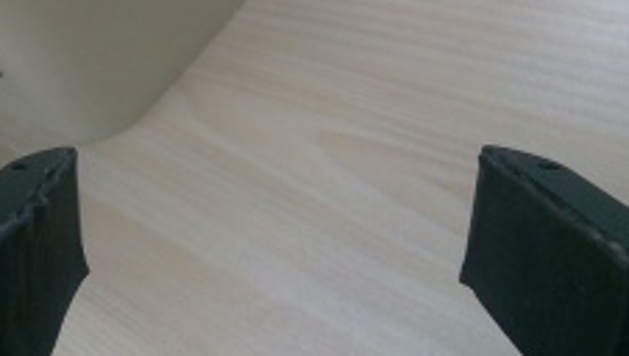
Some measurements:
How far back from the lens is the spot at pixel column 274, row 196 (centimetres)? 23 cm.
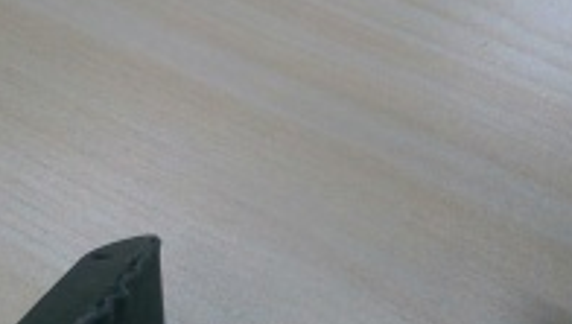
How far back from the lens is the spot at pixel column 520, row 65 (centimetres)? 15 cm.
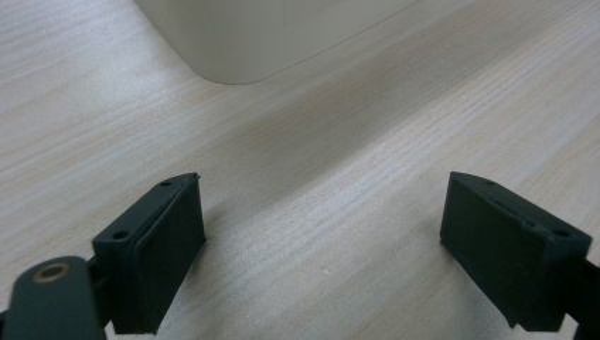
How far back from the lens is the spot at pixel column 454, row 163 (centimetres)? 13 cm.
